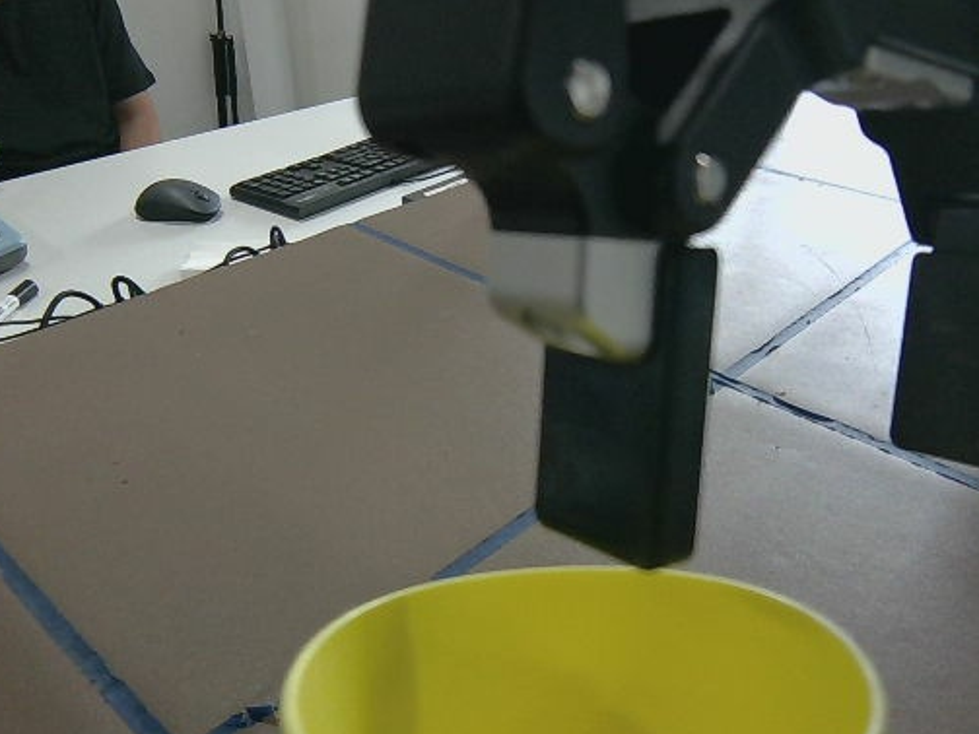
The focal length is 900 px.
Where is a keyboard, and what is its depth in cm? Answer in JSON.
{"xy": [313, 185], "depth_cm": 116.0}
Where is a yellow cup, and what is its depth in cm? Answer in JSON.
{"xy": [575, 700], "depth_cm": 14.9}
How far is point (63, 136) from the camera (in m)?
1.533
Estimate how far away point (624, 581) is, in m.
0.147
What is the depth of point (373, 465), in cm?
52.3
